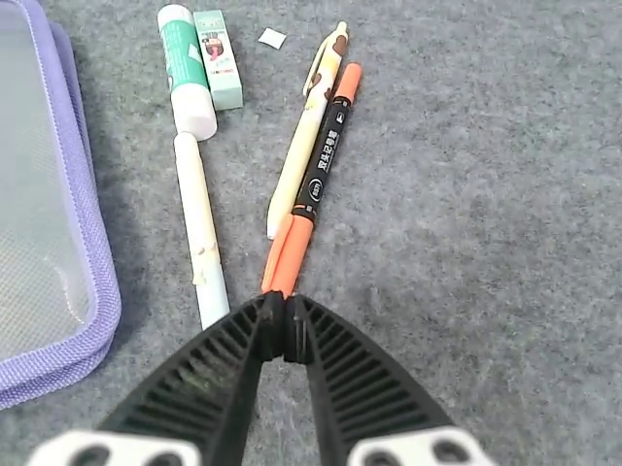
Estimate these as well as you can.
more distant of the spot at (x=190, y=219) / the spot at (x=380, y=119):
the spot at (x=380, y=119)
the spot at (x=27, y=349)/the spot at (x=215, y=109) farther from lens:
the spot at (x=215, y=109)
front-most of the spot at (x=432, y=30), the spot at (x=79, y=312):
the spot at (x=79, y=312)
